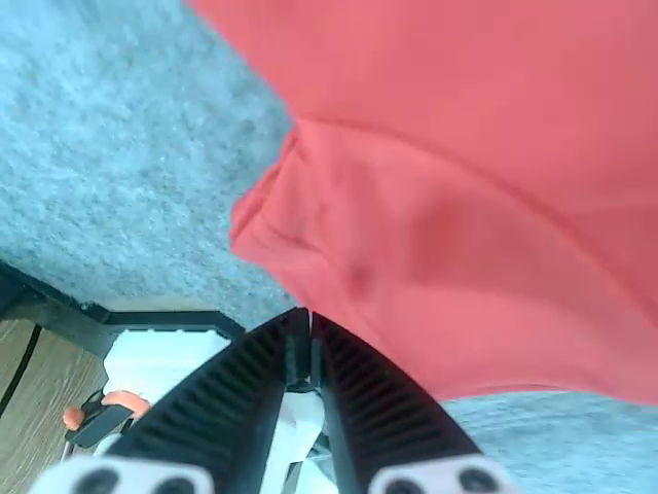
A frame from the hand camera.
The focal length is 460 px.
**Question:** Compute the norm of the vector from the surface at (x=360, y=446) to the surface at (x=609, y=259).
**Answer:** 80 millimetres

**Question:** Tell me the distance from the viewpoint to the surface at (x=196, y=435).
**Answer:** 85 millimetres

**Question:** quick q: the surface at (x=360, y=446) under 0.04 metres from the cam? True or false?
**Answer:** false

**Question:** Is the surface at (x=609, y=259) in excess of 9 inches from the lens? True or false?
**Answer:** false

